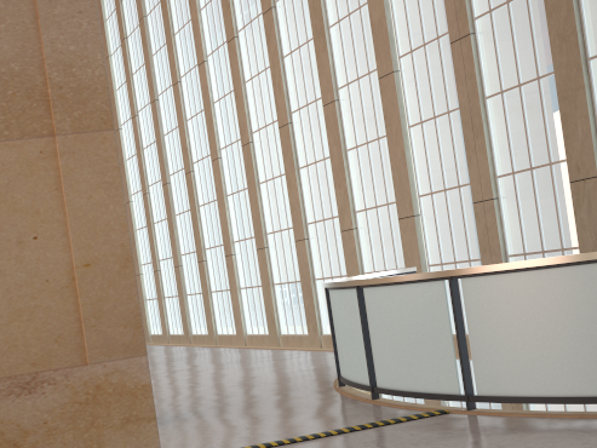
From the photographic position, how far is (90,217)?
950 cm

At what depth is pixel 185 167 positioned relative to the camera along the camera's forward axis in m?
42.1

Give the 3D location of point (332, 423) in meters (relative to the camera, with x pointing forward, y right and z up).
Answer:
(13.91, 0.44, -2.58)

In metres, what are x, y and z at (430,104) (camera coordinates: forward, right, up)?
(25.40, 2.99, 2.72)

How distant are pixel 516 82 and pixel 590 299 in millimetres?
11085

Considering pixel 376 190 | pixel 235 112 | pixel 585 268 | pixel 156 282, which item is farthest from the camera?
pixel 156 282

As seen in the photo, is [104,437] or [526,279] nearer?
[104,437]

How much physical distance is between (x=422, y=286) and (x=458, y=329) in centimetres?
86

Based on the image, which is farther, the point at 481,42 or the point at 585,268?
the point at 481,42

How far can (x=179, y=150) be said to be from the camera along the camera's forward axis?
141 feet

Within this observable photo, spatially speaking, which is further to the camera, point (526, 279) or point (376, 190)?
point (376, 190)

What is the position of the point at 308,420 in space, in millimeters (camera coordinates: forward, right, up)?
(14414, 132, -2651)

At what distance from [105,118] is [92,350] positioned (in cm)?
211

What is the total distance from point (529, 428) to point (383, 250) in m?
16.6

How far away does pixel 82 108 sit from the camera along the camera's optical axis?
31.4ft

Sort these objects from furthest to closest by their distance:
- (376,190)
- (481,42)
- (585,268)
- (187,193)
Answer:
(187,193) > (376,190) > (481,42) > (585,268)

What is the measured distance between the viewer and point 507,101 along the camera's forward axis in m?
22.7

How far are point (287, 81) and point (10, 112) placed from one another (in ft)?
77.3

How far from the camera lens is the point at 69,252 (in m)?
9.42

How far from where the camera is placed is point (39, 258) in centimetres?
931

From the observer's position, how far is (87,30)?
966 cm

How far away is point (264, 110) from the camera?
34.5 meters

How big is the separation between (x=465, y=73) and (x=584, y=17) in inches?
148
